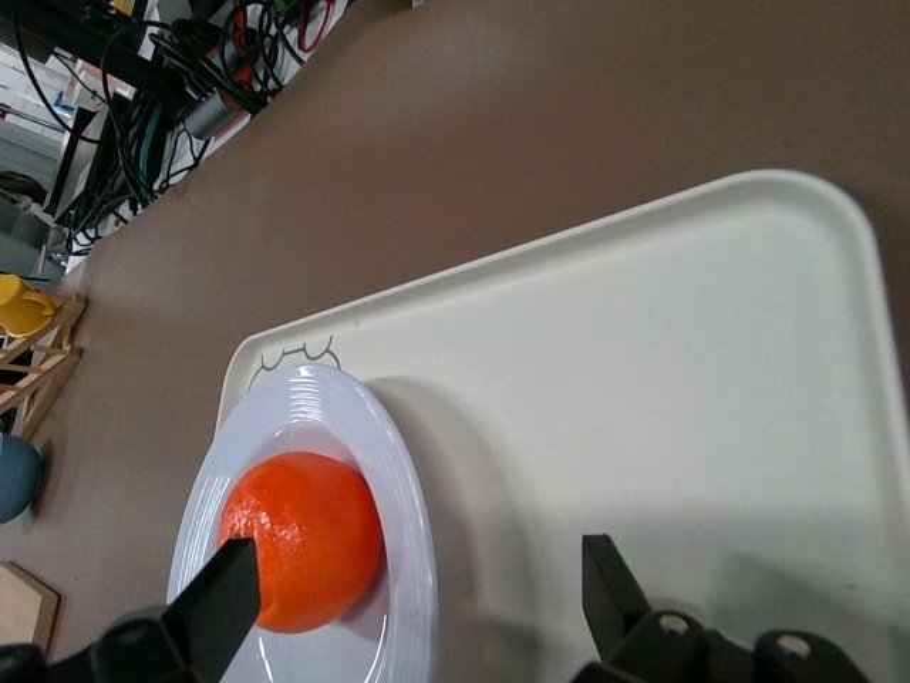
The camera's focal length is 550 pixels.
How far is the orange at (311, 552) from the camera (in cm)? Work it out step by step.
Actual size ≈ 7.1 cm
Edge pixels: (266, 461), (341, 614)
Size in the image = sqrt((341 - 266)^2 + (614 - 461)^2) = 170 px
Depth = focal length * actual size / size in the image = 550 * 7.1 / 170 = 23.0 cm
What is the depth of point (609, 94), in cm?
23.0
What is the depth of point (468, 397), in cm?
24.3
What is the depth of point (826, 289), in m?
0.15
